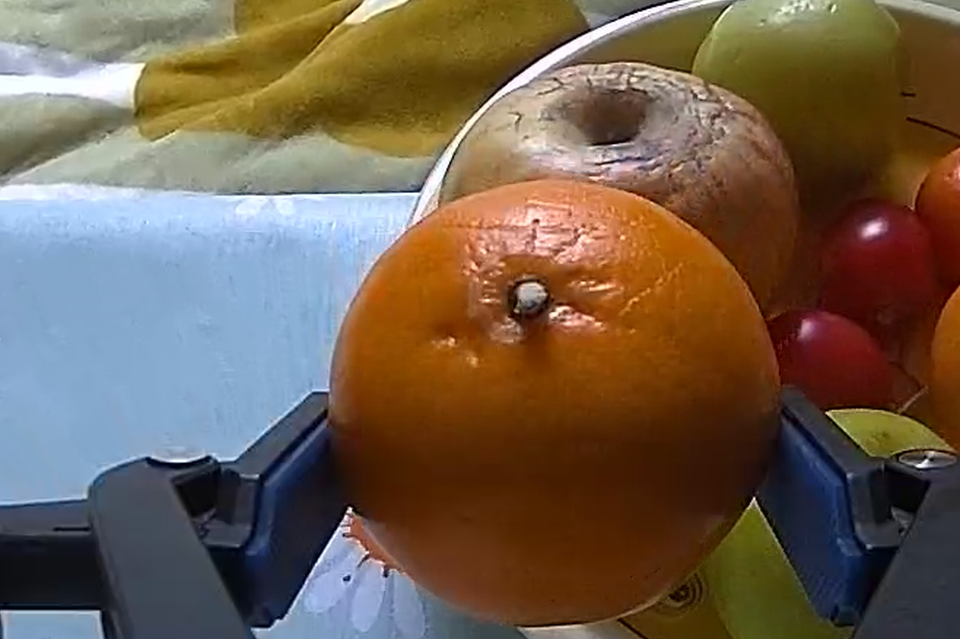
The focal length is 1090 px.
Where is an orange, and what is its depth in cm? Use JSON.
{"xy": [552, 377], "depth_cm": 11.7}
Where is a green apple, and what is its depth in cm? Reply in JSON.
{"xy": [810, 54], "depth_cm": 25.2}
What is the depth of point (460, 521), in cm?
11.8
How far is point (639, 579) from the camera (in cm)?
12.2
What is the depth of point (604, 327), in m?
0.12
